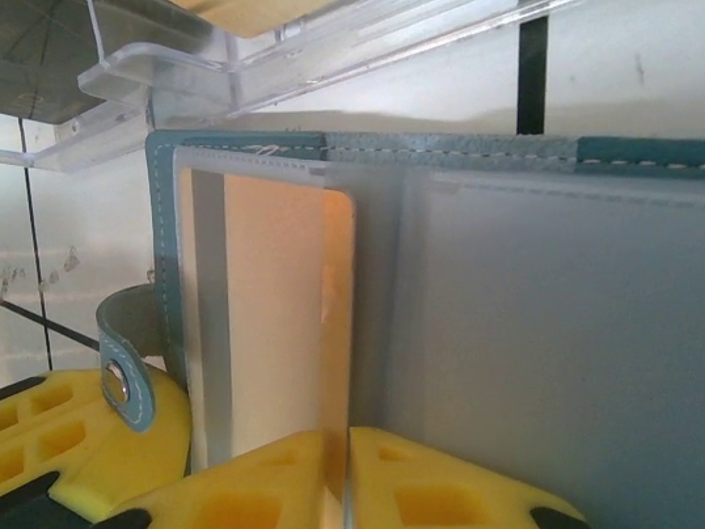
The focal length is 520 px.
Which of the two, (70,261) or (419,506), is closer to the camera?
(419,506)

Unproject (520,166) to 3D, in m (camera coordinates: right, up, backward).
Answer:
(0.022, 0.013, -0.068)

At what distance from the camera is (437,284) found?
76 millimetres

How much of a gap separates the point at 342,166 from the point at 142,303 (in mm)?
75

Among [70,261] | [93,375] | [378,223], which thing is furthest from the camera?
[70,261]

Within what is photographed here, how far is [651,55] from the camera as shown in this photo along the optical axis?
0.064 meters

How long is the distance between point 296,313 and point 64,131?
126 mm

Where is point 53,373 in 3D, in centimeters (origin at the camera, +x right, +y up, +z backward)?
(-8.4, -3.1, -14.0)

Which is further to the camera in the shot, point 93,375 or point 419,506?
point 93,375

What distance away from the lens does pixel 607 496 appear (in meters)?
0.065

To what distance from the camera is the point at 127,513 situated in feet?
0.202

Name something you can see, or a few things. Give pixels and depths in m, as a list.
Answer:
- pale orange card (277, 313): 0.098 m

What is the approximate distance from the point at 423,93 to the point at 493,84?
0.012m

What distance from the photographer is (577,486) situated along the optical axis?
0.219ft

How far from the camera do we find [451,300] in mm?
74

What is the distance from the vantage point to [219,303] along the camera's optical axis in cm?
11.2

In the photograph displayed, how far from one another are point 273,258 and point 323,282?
0.050ft

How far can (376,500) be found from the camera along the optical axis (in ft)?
0.215
